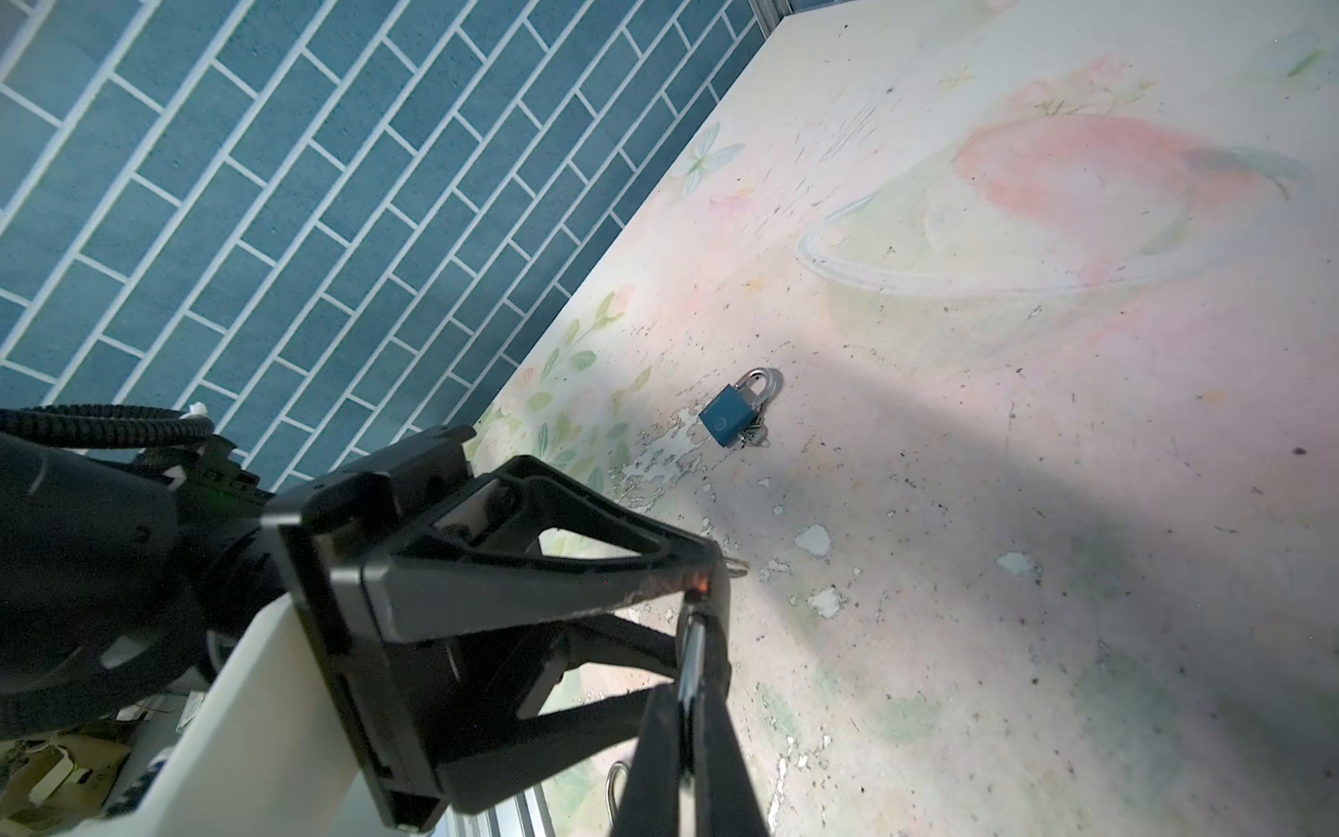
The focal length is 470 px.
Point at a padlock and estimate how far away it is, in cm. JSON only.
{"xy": [732, 416], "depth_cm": 35.4}
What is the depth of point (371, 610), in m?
0.110
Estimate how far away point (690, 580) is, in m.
0.121
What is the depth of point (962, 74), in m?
0.384
